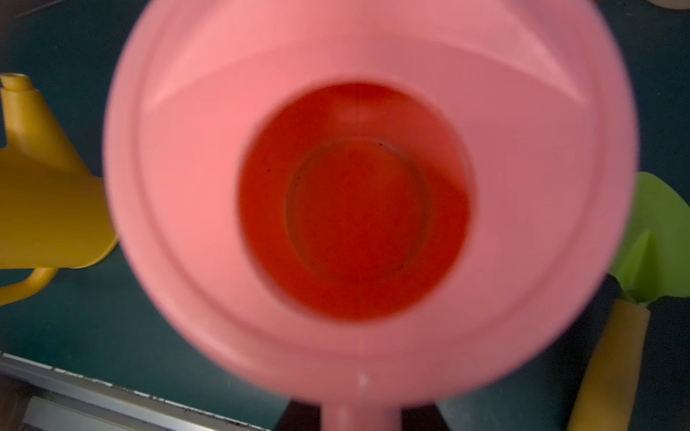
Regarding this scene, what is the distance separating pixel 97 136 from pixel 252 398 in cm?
34.3

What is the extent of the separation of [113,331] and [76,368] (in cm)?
4.8

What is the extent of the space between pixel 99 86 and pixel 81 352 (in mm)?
303

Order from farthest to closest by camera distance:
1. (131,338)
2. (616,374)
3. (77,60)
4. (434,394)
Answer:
(77,60)
(131,338)
(616,374)
(434,394)

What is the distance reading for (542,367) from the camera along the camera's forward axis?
19.4 cm

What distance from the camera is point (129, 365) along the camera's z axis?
0.236 meters

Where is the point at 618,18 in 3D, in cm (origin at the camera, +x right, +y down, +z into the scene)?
(28.9, -18.4, 25.3)

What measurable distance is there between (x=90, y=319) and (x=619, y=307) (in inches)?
18.79

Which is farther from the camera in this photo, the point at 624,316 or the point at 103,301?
the point at 103,301

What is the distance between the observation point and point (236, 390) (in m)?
0.219

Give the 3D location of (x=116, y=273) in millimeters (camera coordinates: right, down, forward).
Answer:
(-243, 68, 258)

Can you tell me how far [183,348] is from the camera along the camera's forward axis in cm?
23.3

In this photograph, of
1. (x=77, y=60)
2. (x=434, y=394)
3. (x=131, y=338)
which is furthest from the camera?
(x=77, y=60)

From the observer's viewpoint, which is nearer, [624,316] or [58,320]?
[624,316]

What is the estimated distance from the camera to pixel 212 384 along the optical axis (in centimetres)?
22.3

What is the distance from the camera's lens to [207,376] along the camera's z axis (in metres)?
0.225

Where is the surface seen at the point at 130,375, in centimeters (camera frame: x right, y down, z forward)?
(-20.7, 15.3, 23.4)

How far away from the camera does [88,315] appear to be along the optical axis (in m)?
0.252

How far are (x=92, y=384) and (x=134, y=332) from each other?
2.26 inches

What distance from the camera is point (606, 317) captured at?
7.66 inches

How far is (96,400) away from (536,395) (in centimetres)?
39.2

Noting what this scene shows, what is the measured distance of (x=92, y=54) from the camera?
0.335m

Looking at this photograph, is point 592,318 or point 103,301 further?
point 103,301
